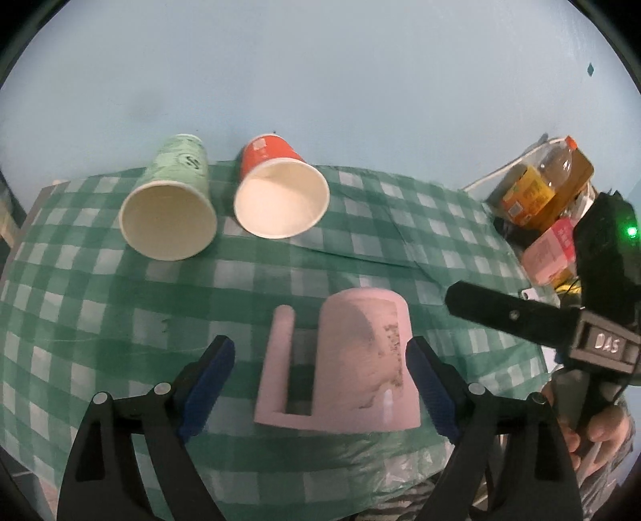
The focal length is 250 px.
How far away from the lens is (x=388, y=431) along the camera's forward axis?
11.2 cm

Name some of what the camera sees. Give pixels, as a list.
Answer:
- worktop (99, 312)

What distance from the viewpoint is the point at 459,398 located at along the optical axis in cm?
6.4

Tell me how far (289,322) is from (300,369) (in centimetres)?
4.0

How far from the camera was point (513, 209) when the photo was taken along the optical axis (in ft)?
1.290

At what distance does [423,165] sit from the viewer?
0.363 m

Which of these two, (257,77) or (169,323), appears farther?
(257,77)

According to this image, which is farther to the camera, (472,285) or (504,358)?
(504,358)

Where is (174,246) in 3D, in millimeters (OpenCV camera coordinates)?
(-136, -22, 204)

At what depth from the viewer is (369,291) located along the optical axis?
0.164 meters

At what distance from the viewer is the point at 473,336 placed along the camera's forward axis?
0.249m

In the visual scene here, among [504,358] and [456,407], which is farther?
[504,358]

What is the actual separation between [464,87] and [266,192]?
12.52 inches

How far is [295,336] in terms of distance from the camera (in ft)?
0.661

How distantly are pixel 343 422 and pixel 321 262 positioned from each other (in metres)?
0.160

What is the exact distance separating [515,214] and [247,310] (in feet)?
1.773

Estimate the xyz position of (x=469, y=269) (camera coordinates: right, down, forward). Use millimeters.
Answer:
(218, 0, 309)

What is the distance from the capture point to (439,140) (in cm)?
31.7
